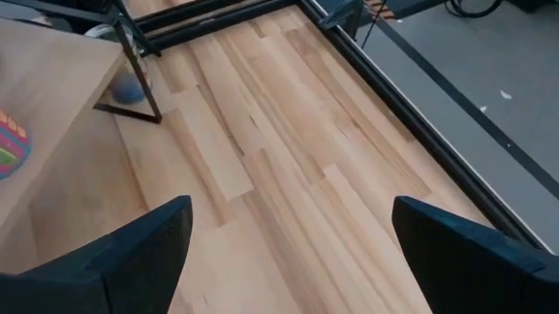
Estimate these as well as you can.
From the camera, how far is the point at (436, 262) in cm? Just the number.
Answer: 8.7
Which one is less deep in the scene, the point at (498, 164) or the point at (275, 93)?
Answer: point at (275, 93)
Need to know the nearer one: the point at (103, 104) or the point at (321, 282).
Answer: point at (321, 282)
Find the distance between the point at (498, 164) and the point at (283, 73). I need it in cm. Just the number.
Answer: 141.2
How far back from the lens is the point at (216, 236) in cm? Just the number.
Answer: 39.1
